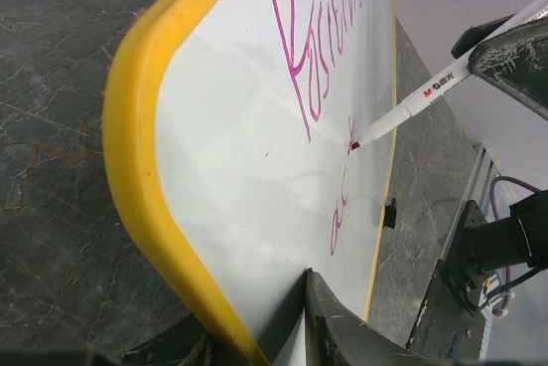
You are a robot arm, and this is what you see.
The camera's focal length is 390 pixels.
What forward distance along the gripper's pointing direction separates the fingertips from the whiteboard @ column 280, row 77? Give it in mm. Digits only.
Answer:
21
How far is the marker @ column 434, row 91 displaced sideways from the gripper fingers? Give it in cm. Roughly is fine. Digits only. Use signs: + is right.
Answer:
8
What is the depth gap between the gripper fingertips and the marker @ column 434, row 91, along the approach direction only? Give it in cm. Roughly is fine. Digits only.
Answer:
9
